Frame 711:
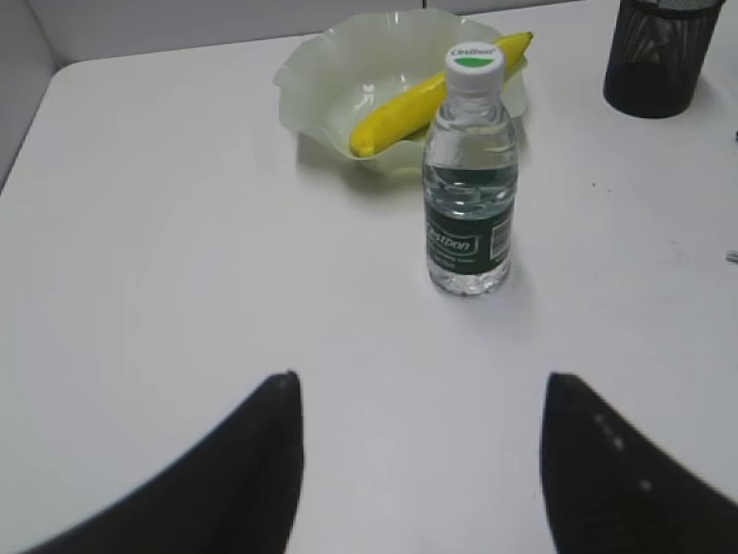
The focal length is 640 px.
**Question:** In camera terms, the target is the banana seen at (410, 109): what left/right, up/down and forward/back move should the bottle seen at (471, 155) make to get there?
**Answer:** left by 3.2 cm, then up by 6.4 cm, then forward by 18.4 cm

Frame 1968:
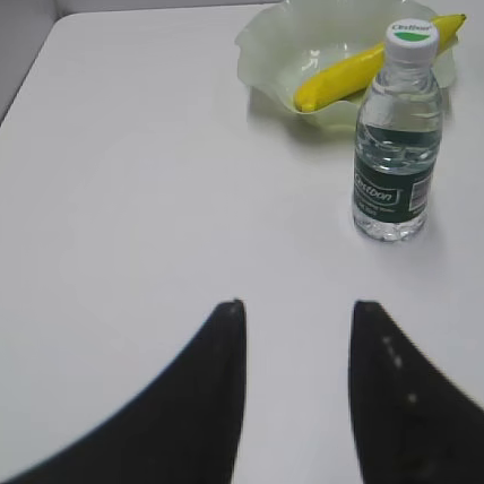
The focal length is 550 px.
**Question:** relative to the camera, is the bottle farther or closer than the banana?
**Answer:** closer

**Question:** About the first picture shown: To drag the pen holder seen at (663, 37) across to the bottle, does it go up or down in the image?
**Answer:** down

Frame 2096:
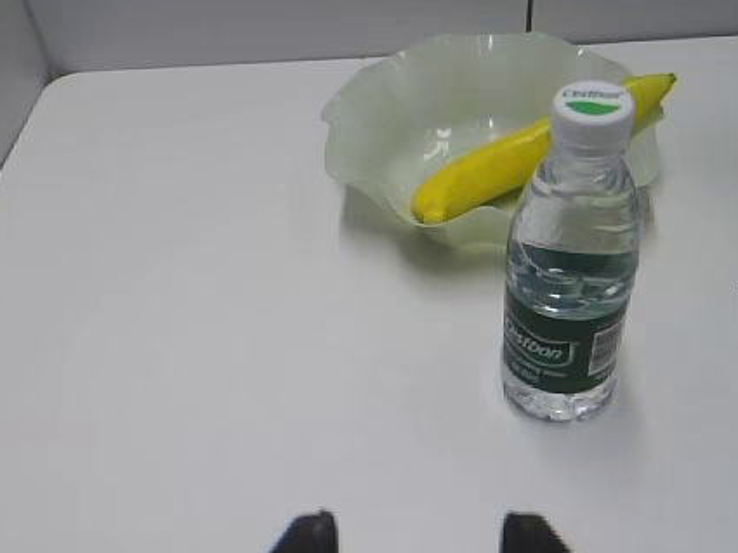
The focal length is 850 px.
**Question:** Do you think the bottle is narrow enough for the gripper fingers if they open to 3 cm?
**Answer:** no

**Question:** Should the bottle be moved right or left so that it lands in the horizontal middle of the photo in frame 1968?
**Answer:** left

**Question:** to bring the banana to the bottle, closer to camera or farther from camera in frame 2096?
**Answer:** closer

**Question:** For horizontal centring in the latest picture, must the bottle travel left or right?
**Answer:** left

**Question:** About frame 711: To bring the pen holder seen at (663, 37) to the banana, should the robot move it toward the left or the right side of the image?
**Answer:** left

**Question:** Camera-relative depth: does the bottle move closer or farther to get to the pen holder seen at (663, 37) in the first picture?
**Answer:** farther

